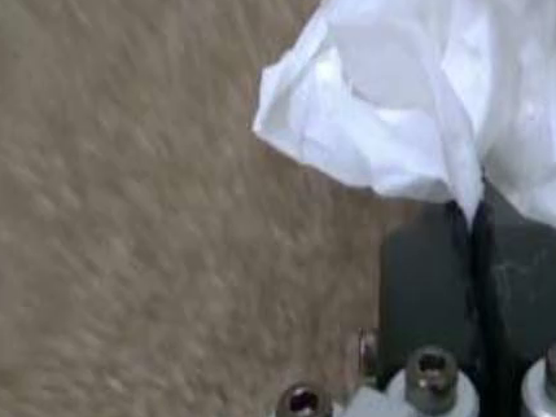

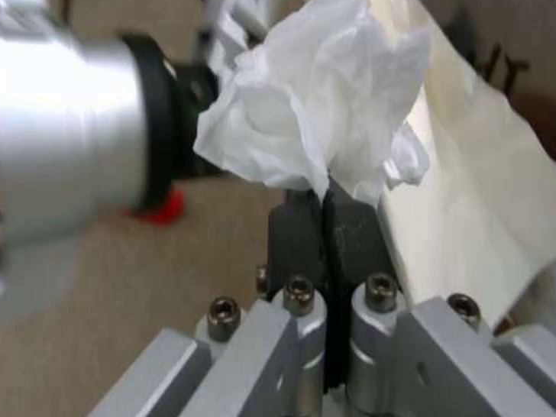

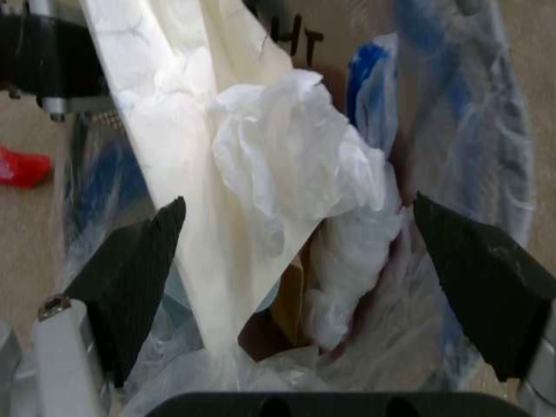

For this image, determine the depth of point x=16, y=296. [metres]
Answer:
~0.480 m
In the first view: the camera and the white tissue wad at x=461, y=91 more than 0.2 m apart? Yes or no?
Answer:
No
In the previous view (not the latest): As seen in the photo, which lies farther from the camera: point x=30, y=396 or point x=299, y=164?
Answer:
Point x=30, y=396
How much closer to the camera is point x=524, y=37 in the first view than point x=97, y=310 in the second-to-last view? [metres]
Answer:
0.555 m
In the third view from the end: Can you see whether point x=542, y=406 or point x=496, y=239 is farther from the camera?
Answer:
Point x=496, y=239
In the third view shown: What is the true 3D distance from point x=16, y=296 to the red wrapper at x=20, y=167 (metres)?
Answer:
~0.170 m
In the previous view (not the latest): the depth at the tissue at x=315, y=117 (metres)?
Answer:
~0.136 m
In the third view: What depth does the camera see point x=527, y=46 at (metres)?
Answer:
~0.748 m
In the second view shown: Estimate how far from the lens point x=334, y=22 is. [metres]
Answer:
~0.131 m
